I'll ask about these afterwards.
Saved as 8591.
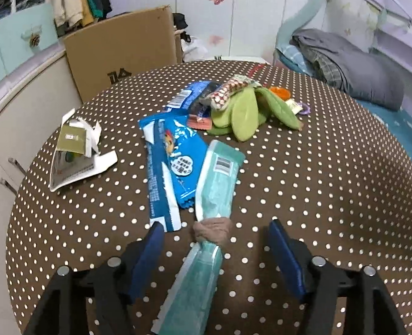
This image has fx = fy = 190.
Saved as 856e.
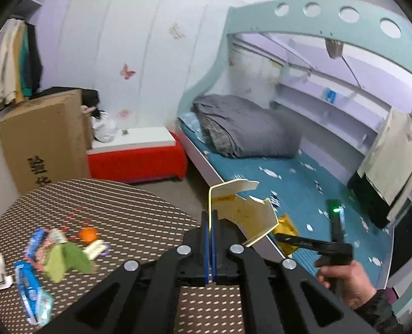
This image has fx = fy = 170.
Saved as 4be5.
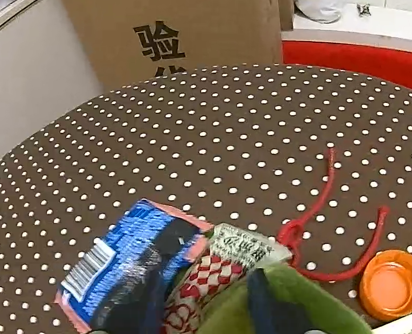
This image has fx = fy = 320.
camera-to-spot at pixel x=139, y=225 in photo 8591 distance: 12.7 centimeters
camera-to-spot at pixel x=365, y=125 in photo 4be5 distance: 18.2 centimeters
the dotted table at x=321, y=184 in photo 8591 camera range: 14.5 centimeters
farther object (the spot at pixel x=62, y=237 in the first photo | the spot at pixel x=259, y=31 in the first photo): The spot at pixel x=259, y=31 in the first photo
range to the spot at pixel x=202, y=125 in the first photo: 18.6 centimeters
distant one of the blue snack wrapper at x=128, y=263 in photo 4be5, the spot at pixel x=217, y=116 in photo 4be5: The spot at pixel x=217, y=116 in photo 4be5
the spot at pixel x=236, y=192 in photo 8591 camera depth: 14.3 centimeters
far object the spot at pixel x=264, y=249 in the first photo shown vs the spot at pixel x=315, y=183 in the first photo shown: The spot at pixel x=315, y=183 in the first photo shown
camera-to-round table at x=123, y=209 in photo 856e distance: 29.3 centimeters
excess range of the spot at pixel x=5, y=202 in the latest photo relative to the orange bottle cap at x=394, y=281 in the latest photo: 9.8 centimeters
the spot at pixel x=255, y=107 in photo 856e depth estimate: 142.9 centimeters
